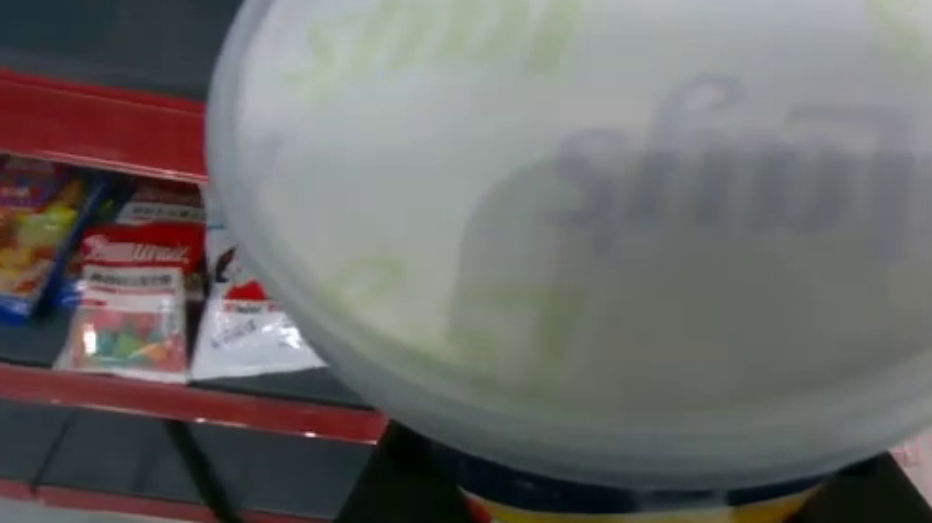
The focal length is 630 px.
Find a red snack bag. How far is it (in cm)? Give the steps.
Pixel: (128, 342)
Edge pixels: (121, 374), (138, 226)
Size in the image = √((138 - 121)² + (374 - 226)²) = 149 px
Actual size ≈ 15.8 cm
Distance = focal length × actual size / size in the image = 630 × 15.8 / 149 = 66.8 cm
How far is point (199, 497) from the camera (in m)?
0.972
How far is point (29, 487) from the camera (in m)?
0.959
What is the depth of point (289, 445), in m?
1.002
